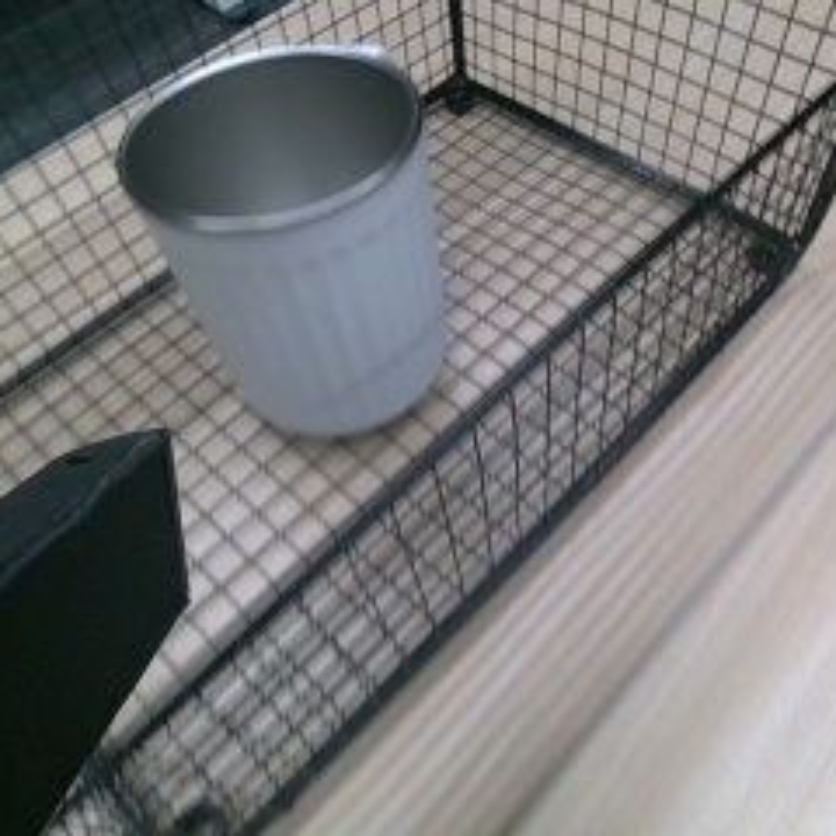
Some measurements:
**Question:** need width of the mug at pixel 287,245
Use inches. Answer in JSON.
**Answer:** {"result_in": 3.1}

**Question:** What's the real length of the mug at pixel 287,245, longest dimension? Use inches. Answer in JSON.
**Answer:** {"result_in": 4.8}

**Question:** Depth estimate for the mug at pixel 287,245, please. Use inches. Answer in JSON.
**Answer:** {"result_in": 7.6}

